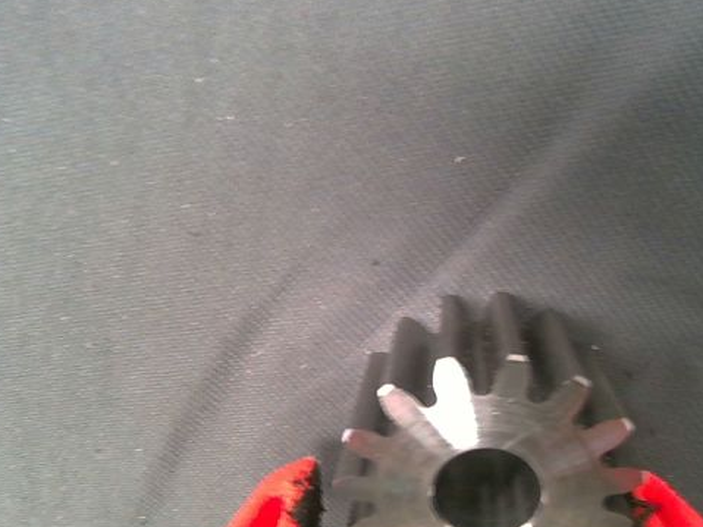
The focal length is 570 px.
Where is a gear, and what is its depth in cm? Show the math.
Pixel: (507, 485)
Endpoints: (336, 488), (640, 474)
Span in pixels = √((640 - 336)² + (488 - 474)²) = 304 px
Real span ≈ 4.2 cm
Distance = focal length · real span / span in pixels = 570 · 4.2 / 304 = 7.9 cm
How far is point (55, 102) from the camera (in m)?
0.086
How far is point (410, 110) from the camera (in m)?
0.084
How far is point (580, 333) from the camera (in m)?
0.095
